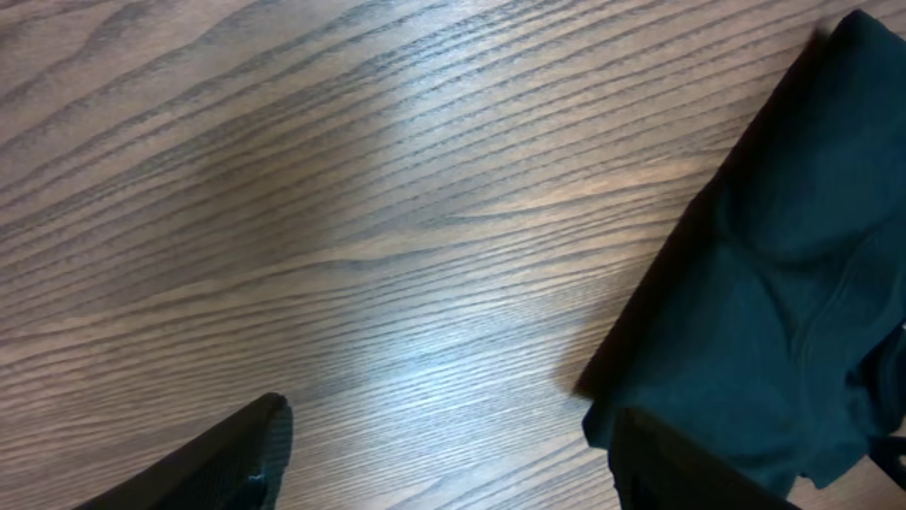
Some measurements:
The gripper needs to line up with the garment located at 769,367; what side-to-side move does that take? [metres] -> In the left-right direction, the garment located at 769,367 is displaced from the claw by 0.192 metres right.
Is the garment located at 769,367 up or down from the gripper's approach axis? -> To aim directly at the garment located at 769,367, the end effector must shift, in its own frame, down.
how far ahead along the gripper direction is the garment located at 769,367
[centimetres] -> Measured along the approach axis, the fingertips are short of the garment located at 769,367 by 14.9 centimetres.
